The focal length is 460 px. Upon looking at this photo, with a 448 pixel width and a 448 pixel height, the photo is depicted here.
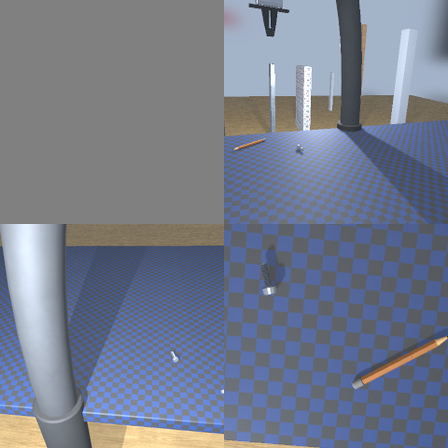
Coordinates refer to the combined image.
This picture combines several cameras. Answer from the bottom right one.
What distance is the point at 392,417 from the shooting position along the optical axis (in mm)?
425

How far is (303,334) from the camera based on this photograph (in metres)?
0.404

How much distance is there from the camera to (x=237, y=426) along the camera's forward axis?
427 mm

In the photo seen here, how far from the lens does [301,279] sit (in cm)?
39.2

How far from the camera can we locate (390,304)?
1.305 ft
